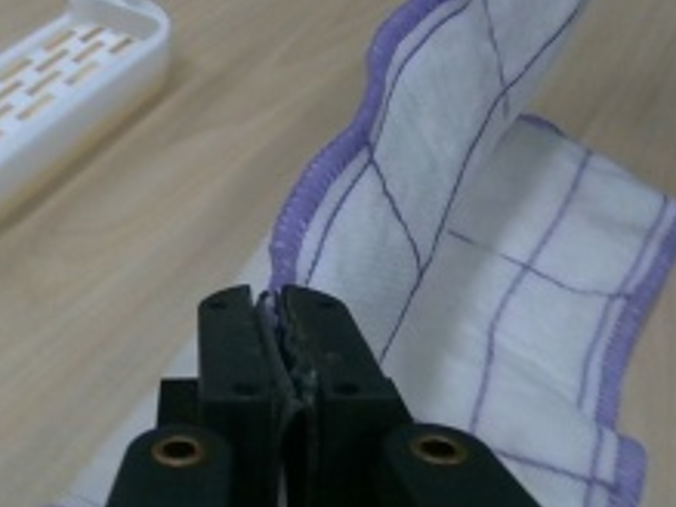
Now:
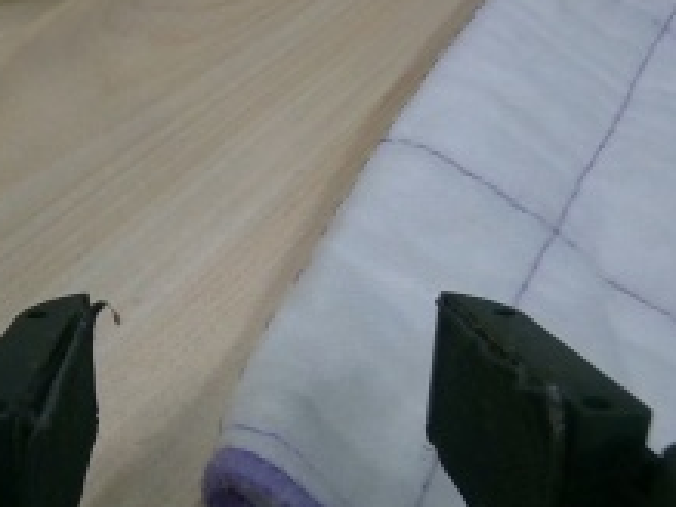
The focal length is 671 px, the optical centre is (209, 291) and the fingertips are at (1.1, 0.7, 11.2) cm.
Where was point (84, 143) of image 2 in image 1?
[18, 343]
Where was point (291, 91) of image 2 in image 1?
[169, 287]
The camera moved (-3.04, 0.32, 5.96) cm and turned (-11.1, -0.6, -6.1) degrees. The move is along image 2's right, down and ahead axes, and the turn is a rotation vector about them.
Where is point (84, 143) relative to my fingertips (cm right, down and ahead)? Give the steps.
Match in image 1: (18, 343)
Lens distortion: small
With the camera's turn undone = (18, 343) rotated by (11.1, 0.6, 6.1) degrees = (27, 192)
Shift in x = 27 - 84 = -57 px
Pixels from centre = 27 - 209 = -182 px
Depth = (focal length * move right - pixels from centre * move ahead) / shift = (671 * (-3.04) - (-182) * 5.96) / (-57) = (-2039.84 - (-1084.72)) / (-57) = -955.12 / (-57) = 16.8 cm
Right of the camera = (x - centre x) * depth / focal length = (84 - 209) * 16.8 / 671 = -3.1 cm
Down from the camera = (y - centre y) * depth / focal length = (143 - 291) * 16.8 / 671 = -3.7 cm
Offset = (right, down, depth) - fingertips = (-3.1, -3.7, 16.8) - (1.1, 0.7, 11.2) = (-4.2, -4.4, 5.6) cm
Between the fingers? no
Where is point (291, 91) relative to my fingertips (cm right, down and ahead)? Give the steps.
Match in image 1: (169, 287)
Lens distortion: small
With the camera's turn undone = (169, 287) rotated by (11.1, 0.6, 6.1) degrees = (183, 151)
Shift in x = 183 - 291 = -108 px
Pixels from centre = 183 - 209 = -26 px
Depth = (focal length * move right - pixels from centre * move ahead) / shift = (671 * (-3.04) - (-26) * 5.96) / (-108) = (-2039.84 - (-154.96)) / (-108) = -1884.88 / (-108) = 17.5 cm
Right of the camera = (x - centre x) * depth / focal length = (291 - 209) * 17.5 / 671 = 2.1 cm
Down from the camera = (y - centre y) * depth / focal length = (91 - 291) * 17.5 / 671 = -5.2 cm
Offset = (right, down, depth) - fingertips = (2.1, -5.2, 17.5) - (1.1, 0.7, 11.2) = (1.0, -5.9, 6.3) cm
Between the fingers? no
